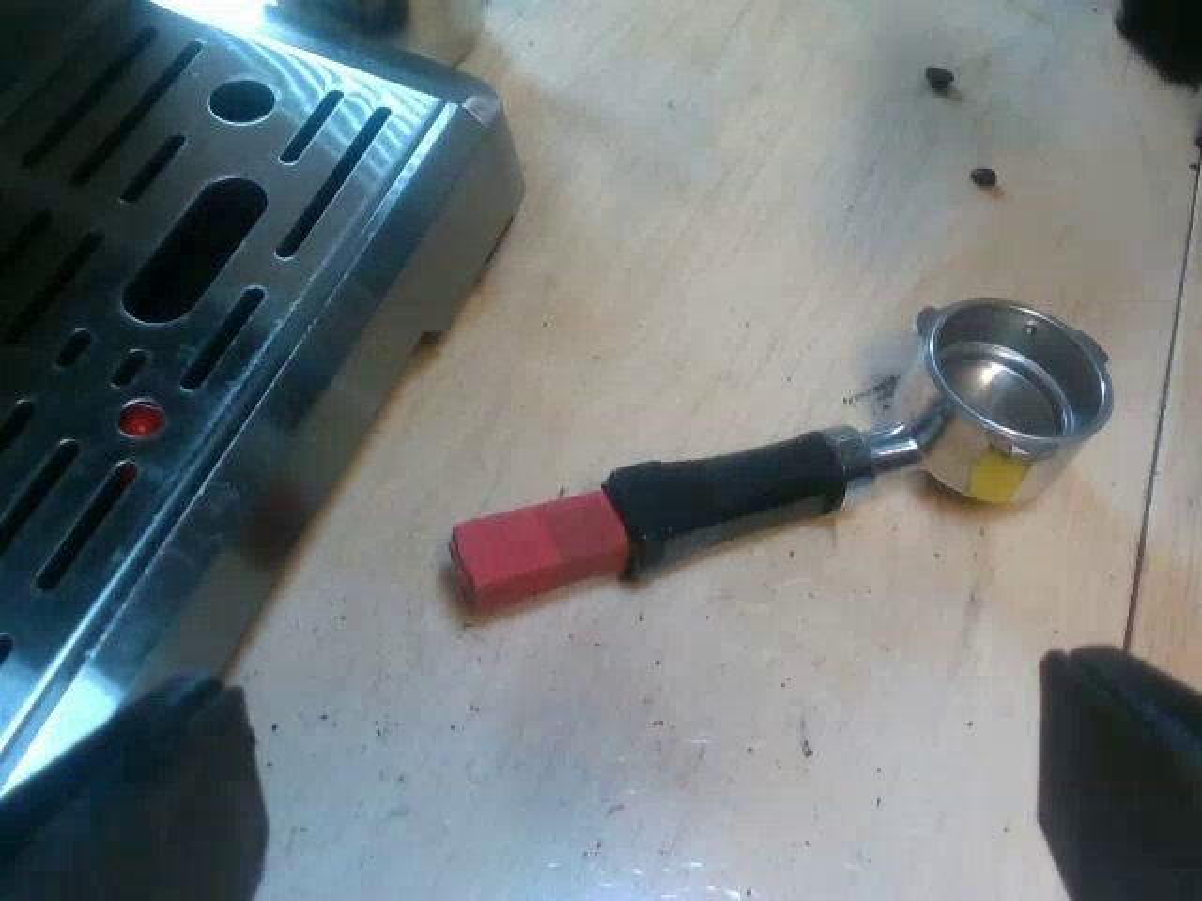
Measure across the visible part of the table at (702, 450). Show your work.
Actual size ≈ 26.0 cm
Edges: (365, 450), (1150, 450)
Size in the image = 1150 − 365 = 785 px
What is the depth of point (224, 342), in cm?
30.2
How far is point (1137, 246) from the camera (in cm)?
44.1
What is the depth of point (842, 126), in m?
0.46
